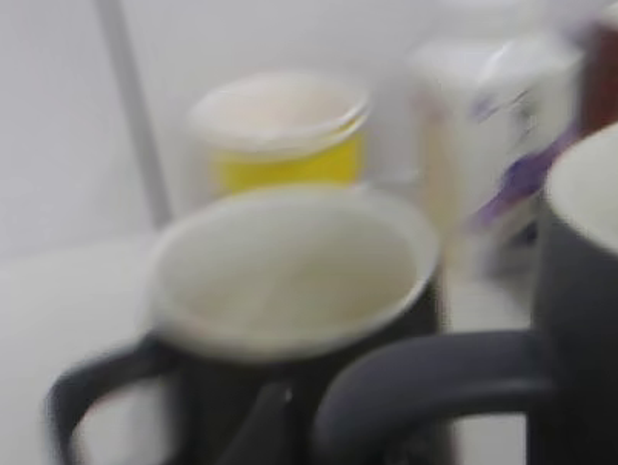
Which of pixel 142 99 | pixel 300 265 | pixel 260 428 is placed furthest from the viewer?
pixel 142 99

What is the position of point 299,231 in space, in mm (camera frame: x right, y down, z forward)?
(-3, 0, 239)

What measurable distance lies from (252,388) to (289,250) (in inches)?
2.76

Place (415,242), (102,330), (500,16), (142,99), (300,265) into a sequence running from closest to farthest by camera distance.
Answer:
(415,242) → (300,265) → (500,16) → (102,330) → (142,99)

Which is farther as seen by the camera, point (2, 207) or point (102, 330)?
point (2, 207)

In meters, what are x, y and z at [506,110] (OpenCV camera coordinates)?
(0.078, -0.049, 0.301)

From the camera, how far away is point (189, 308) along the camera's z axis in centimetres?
21.6

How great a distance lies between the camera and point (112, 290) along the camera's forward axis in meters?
0.356

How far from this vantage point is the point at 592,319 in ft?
0.267

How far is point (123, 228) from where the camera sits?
399mm

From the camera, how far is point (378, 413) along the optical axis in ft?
0.279

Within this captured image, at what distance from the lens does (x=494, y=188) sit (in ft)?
1.042

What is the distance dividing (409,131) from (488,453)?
0.722 feet

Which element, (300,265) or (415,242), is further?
(300,265)

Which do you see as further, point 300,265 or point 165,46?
point 165,46

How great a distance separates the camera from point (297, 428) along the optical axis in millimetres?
100

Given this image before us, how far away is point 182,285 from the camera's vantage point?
0.715 feet

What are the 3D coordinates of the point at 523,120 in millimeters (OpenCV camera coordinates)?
(86, -45, 305)

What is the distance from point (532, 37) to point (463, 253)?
0.094m

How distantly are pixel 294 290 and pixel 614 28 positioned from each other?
0.776 feet

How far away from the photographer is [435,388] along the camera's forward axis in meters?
0.083

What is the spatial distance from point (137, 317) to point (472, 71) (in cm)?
17.7
